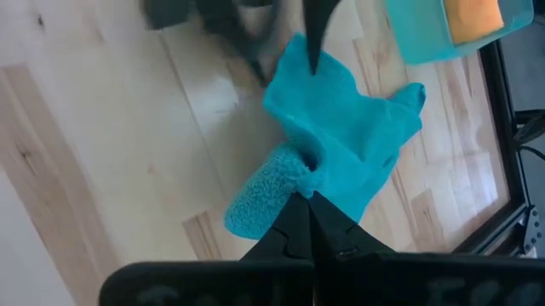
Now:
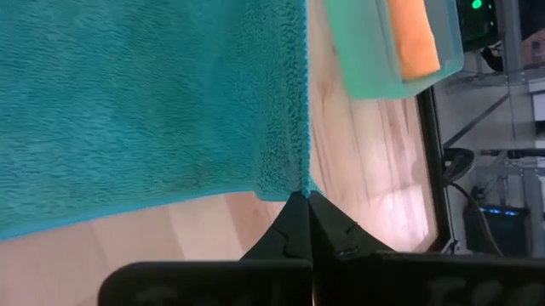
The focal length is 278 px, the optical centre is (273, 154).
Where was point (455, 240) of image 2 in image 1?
[530, 204]
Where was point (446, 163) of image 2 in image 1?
[518, 126]
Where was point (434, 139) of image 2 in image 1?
[503, 100]
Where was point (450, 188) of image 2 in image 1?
[523, 152]
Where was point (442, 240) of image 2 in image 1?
[514, 203]
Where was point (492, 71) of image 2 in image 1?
out of view
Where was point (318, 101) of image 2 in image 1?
[373, 71]
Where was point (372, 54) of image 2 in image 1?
[423, 21]
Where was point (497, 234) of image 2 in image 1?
out of view
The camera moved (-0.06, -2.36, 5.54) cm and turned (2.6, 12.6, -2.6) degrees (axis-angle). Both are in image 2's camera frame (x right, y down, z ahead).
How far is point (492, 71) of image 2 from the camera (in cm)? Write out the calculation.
In image 1: out of view, so can't triangulate
Depth ≈ 235.7 cm
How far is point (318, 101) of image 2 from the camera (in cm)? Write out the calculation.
In image 1: (373, 71)
Lens distortion: small
Without the rotation = (373, 71) rotated by (-2.6, -12.6, 2.6) degrees = (310, 92)
Parallax in y = 92 − 101 = -9 px, too small to triangulate
Depth ≈ 28.9 cm
